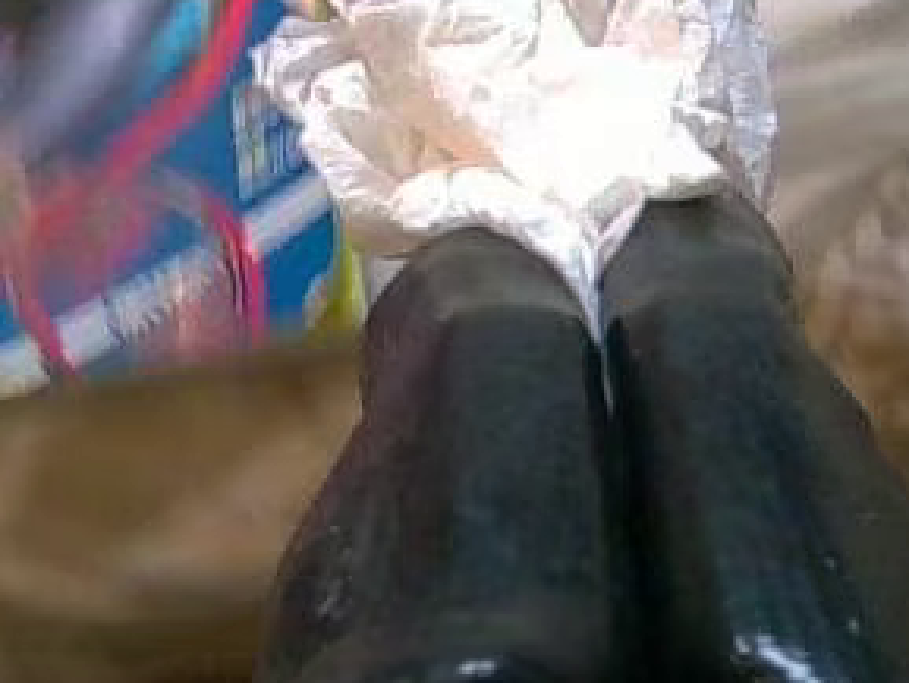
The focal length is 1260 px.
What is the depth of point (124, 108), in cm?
23.2
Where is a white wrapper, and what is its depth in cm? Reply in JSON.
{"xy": [523, 80], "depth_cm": 10.4}
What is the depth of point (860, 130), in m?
0.260
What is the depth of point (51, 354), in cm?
23.3
